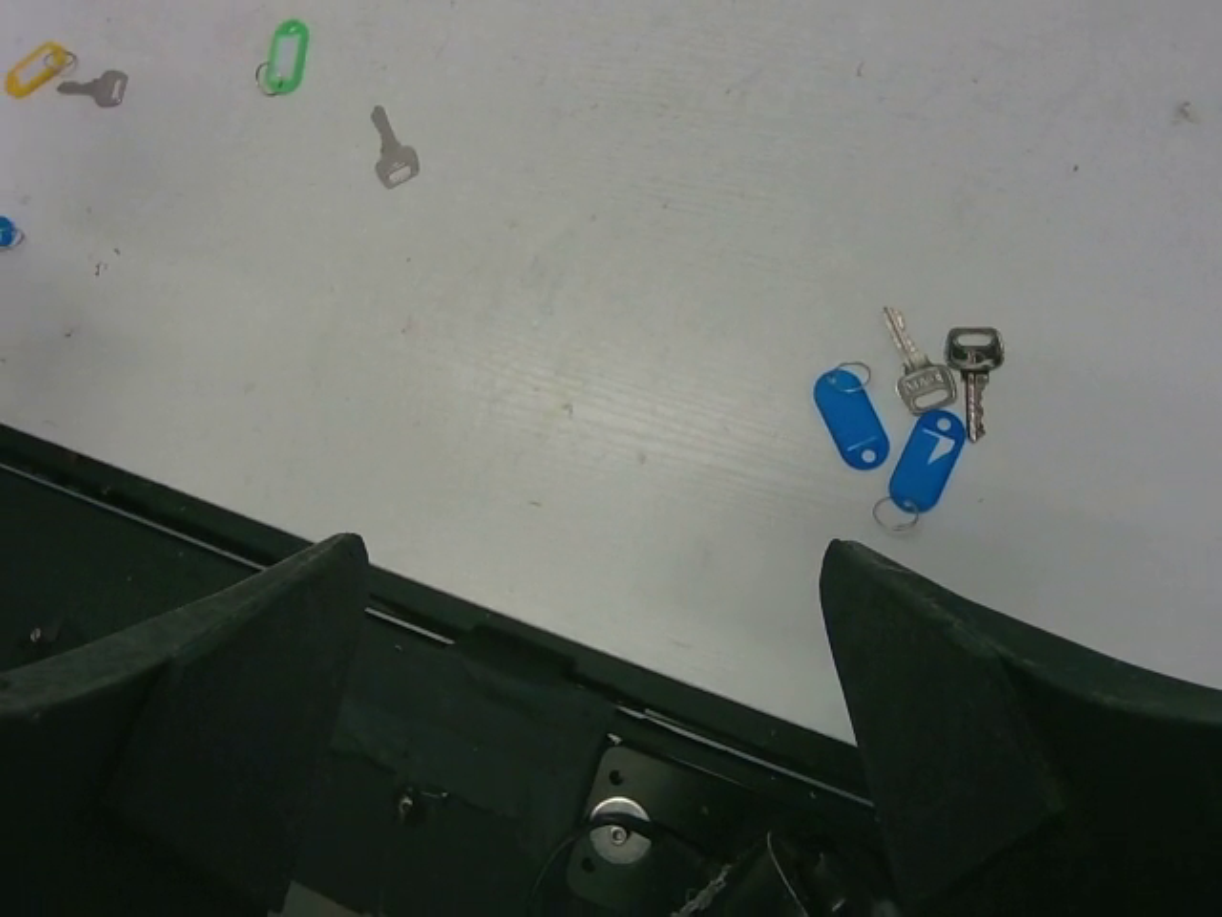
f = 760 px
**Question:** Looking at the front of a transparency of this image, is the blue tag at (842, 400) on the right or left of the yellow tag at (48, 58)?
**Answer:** Right

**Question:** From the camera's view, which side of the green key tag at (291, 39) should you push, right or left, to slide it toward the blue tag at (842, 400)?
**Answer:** Left

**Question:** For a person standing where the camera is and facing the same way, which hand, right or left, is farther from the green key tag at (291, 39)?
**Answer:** Right

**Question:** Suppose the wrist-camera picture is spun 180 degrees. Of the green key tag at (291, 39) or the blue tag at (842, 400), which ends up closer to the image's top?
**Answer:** The blue tag

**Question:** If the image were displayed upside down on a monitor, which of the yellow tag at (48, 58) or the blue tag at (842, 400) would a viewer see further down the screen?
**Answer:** The yellow tag

